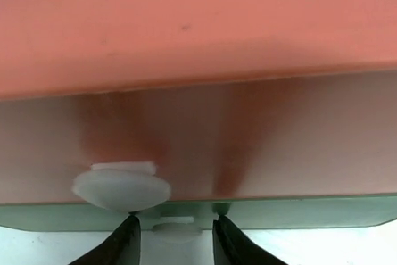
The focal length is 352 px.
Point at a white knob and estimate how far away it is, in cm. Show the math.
Pixel: (122, 187)
Edge pixels: (72, 187), (170, 187)
Span in pixels = 170 - 72 = 98 px
True span ~ 2.3 cm
Depth = focal length * true span / span in pixels = 352 * 2.3 / 98 = 8.3 cm
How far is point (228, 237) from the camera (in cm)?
11.5
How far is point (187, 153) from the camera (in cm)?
7.5
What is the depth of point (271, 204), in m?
0.118
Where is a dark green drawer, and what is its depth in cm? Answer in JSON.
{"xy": [337, 210], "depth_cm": 12.9}
